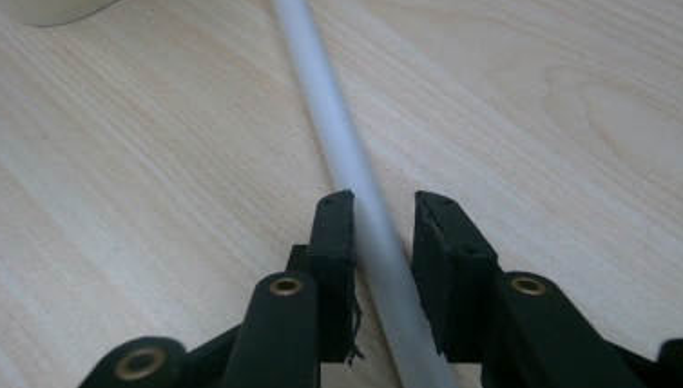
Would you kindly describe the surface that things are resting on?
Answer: It is a light surface with a wood-grain pattern.
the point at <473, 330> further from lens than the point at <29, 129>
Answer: No.
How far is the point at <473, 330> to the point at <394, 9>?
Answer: Approx. 12.9 centimetres.
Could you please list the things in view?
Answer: A white rod, black gripper jaws, and part of a pale, rounded object.
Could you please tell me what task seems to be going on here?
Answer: The gripper seems to be lining up its open jaws around an object, perhaps to grasp it.
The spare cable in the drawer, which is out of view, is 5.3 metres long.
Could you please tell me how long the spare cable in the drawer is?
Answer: 5.3 metres
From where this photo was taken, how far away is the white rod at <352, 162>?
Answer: Approx. 11.2 centimetres.
